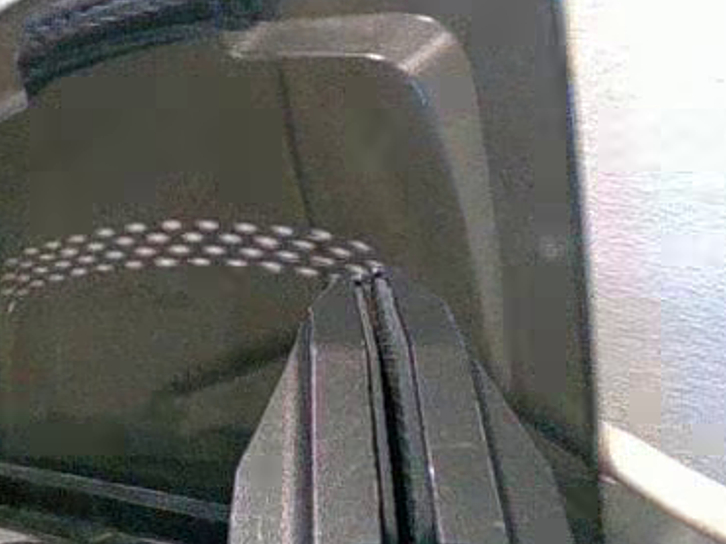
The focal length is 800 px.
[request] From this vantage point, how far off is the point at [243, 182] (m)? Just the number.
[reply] 0.390
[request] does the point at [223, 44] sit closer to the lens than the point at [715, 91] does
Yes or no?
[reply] yes
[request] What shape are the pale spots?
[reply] The pale spots are small ovals.
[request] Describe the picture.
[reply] A dark gripper points toward a dark, smooth surface with a curved band of pale spots, beside a bright whitish area on the right.
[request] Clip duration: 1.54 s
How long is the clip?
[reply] 1.54 seconds
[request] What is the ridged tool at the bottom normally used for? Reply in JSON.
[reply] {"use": "gripping and holding objects"}
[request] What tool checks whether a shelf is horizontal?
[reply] A spirit level
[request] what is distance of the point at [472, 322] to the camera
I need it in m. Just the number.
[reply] 0.341
